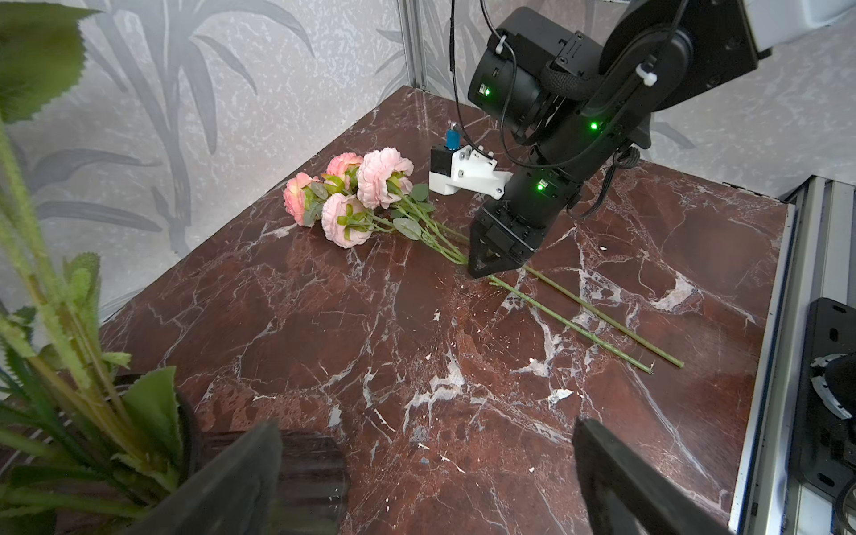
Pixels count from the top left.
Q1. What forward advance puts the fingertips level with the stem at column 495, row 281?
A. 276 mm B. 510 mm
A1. A

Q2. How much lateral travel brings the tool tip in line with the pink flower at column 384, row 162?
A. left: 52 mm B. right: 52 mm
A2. A

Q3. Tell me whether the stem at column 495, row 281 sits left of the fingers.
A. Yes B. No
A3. B

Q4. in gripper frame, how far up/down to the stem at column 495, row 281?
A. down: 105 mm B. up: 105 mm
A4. A

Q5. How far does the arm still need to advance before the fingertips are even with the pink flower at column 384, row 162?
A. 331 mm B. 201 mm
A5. A

